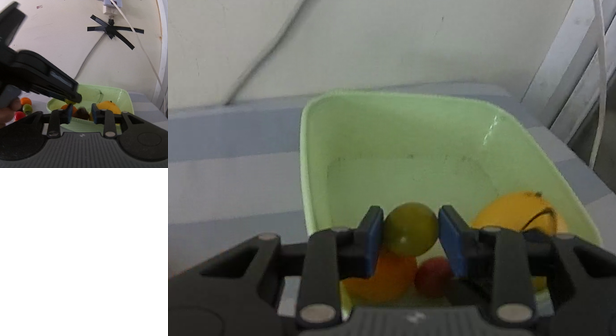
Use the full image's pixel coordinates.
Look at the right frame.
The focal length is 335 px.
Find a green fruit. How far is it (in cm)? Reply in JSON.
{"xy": [411, 228], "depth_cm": 13.6}
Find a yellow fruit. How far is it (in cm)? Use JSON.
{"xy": [520, 213], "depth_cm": 17.2}
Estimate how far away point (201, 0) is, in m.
0.20
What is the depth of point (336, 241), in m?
0.10
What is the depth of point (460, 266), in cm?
10.4
